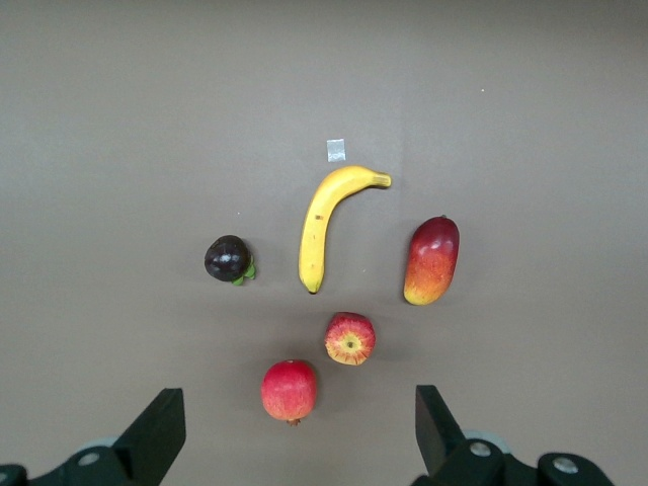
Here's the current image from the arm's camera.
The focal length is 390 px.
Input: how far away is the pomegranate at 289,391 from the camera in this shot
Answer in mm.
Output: About 507mm.
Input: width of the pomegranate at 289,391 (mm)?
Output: 76mm or so.
